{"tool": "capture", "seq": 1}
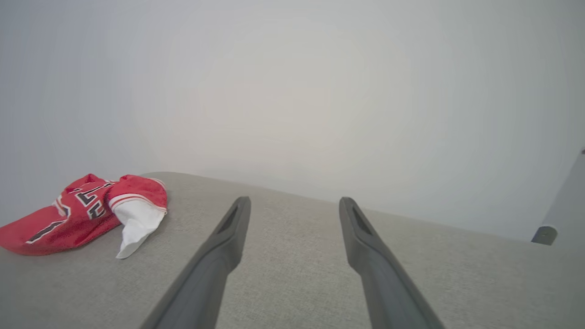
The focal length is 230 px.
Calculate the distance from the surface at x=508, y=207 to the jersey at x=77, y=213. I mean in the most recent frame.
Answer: That's roughly 758 millimeters.
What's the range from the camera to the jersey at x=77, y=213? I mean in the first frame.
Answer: 313 millimeters, roughly.
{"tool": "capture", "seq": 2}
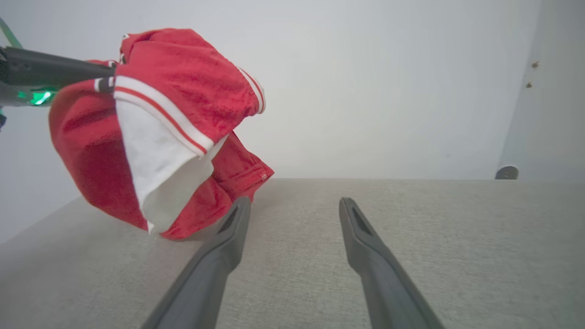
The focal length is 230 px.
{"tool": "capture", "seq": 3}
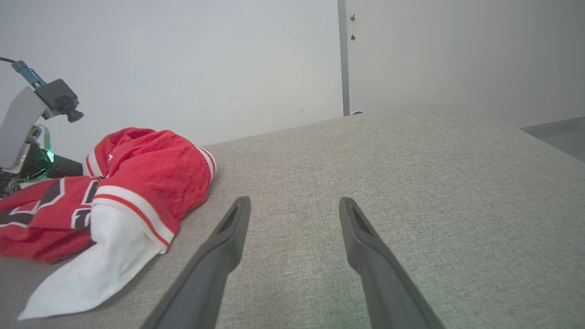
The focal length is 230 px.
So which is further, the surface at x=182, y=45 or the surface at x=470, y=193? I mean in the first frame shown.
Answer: I think the surface at x=182, y=45.
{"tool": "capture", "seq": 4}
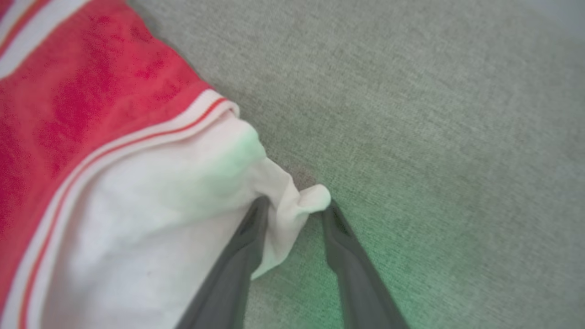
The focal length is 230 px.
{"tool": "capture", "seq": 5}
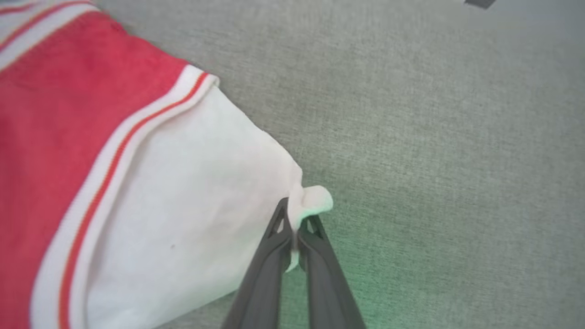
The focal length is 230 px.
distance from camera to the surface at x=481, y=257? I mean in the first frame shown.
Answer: About 283 millimeters from the camera.
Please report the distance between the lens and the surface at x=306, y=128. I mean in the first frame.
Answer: It's roughly 557 millimeters from the lens.
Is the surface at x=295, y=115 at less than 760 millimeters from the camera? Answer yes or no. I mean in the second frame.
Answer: yes
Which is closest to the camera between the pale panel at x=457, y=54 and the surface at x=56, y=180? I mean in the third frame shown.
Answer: Going with the surface at x=56, y=180.
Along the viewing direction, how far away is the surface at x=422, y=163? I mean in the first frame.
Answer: Around 484 millimeters.
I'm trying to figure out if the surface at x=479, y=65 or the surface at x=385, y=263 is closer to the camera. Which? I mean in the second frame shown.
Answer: It looks like the surface at x=385, y=263 is nearer.
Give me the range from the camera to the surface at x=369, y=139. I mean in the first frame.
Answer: The surface at x=369, y=139 sits about 509 millimeters away.
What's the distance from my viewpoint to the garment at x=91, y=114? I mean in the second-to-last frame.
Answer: Roughly 94 millimeters.
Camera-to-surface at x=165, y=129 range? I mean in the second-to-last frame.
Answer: It's 93 millimeters away.
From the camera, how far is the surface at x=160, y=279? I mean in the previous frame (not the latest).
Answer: That's 89 millimeters.
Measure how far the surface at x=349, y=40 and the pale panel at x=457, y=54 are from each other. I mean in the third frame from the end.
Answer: The distance is about 293 millimeters.
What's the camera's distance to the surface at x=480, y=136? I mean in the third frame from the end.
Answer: I'd say 248 millimeters.
